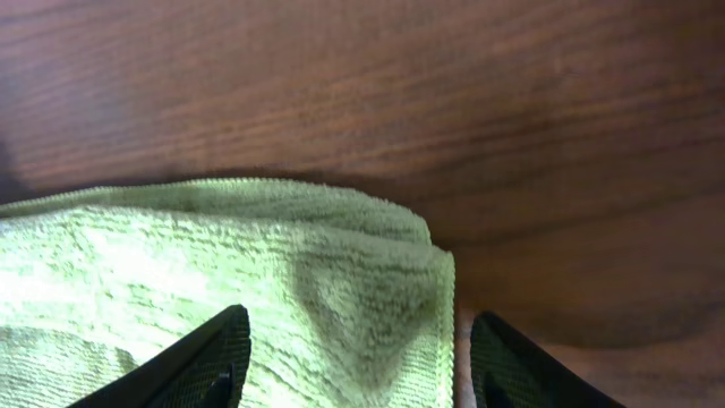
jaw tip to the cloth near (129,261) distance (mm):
101
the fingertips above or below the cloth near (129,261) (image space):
below
